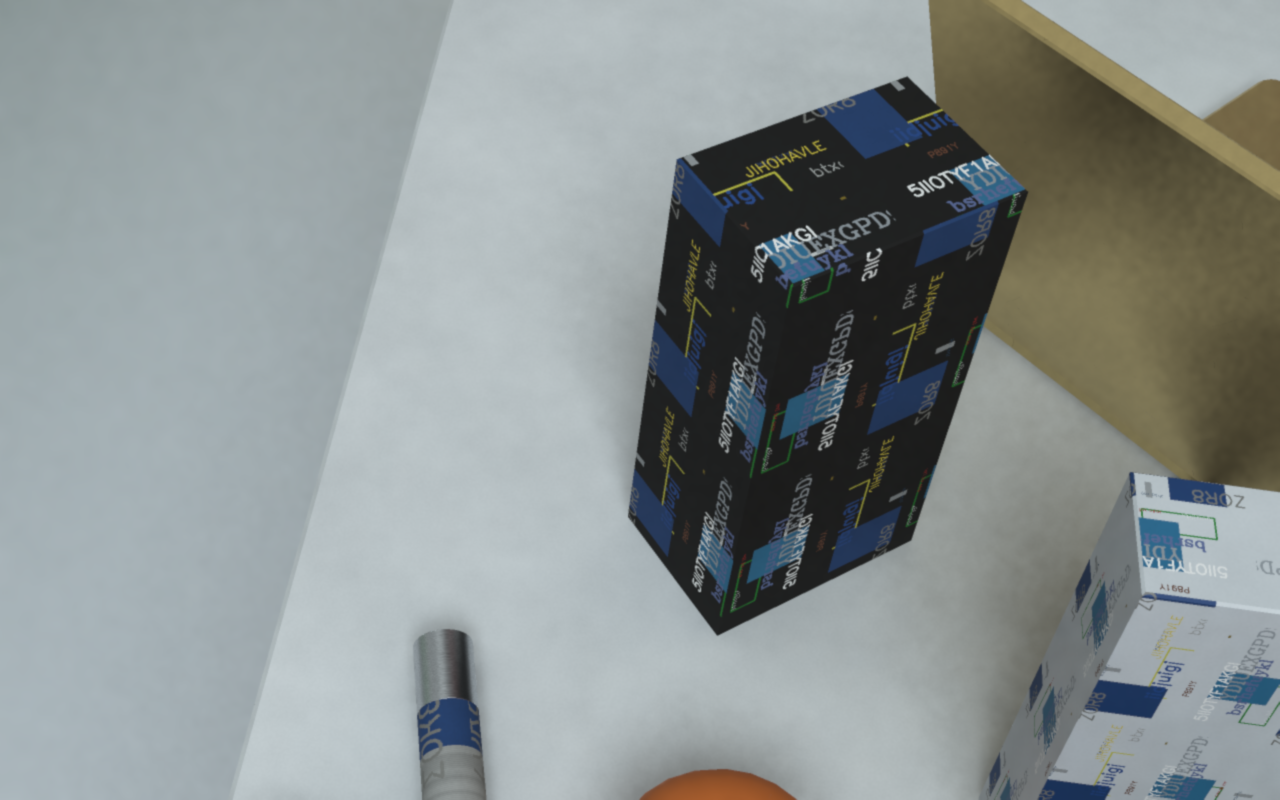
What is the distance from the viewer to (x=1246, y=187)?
54.0 centimetres

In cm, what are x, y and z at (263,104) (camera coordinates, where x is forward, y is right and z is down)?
(174.9, -36.0, -28.3)

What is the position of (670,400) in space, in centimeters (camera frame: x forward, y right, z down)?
(62.6, 1.0, 0.0)

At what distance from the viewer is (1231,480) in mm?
699

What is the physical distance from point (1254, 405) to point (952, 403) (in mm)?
106

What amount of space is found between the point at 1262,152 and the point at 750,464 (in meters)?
0.391

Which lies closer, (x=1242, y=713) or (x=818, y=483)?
(x=1242, y=713)

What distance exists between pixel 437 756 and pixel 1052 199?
0.287 meters

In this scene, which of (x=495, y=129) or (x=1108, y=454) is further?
(x=495, y=129)

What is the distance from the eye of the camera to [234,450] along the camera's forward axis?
1473 mm

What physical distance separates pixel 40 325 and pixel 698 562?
40.90 inches

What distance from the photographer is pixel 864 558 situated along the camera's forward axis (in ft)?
2.257

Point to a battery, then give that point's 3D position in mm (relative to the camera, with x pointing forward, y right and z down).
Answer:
[448, 717], at (609, -64, 106)

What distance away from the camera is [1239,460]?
680 millimetres

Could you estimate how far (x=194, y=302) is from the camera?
1.574m

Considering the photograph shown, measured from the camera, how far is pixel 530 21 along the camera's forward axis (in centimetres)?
88.9

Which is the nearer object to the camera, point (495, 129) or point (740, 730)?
point (740, 730)

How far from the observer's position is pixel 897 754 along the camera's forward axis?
2.097 feet
